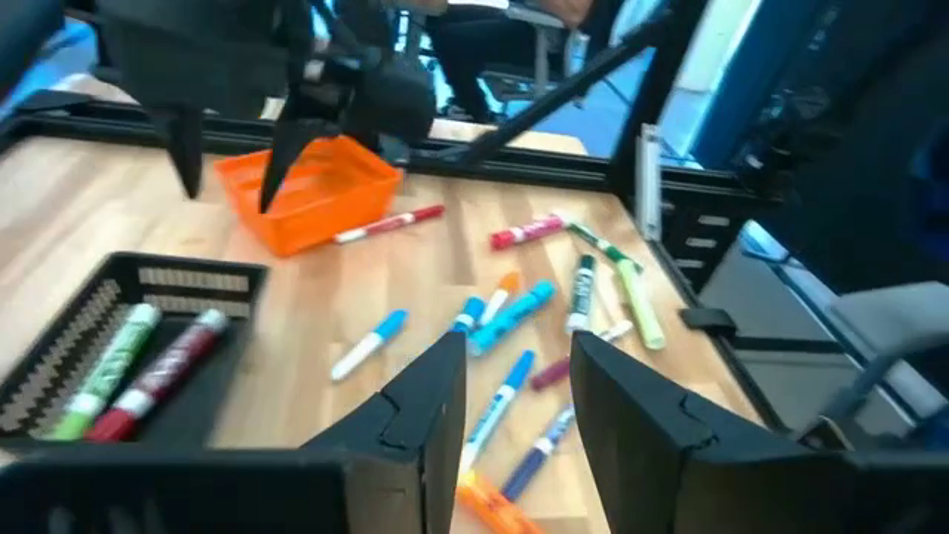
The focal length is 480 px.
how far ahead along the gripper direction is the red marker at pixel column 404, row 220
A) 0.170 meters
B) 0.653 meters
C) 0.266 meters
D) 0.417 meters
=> D) 0.417 meters
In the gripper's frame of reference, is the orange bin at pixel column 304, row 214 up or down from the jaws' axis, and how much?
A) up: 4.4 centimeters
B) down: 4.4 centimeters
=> B) down: 4.4 centimeters
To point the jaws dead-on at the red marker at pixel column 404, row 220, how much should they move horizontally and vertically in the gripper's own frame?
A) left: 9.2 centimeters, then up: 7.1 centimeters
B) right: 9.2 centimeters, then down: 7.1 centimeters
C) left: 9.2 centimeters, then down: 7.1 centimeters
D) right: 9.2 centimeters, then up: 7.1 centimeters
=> C) left: 9.2 centimeters, then down: 7.1 centimeters
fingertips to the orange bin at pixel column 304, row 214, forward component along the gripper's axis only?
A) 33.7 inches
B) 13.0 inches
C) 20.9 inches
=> B) 13.0 inches
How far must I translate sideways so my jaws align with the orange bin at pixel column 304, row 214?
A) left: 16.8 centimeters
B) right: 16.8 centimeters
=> A) left: 16.8 centimeters
